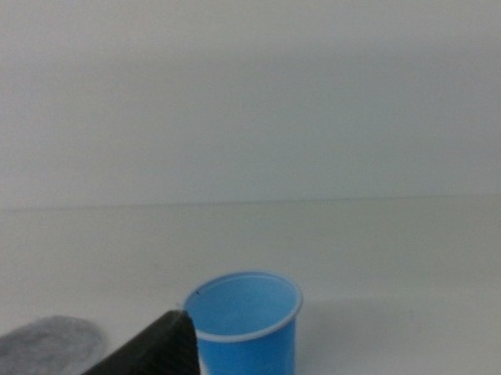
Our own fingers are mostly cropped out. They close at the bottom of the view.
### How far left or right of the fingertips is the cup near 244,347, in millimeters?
59 millimeters to the left

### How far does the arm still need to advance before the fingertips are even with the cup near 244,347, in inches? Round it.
~6 inches

